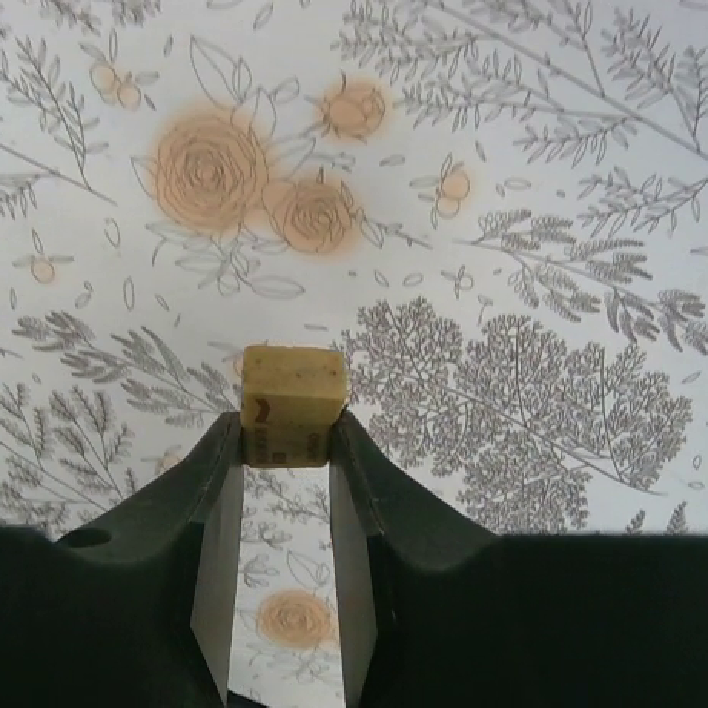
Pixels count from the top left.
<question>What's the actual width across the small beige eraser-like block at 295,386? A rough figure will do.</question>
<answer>2 cm</answer>
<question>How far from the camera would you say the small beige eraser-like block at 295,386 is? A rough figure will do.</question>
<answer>12 cm</answer>
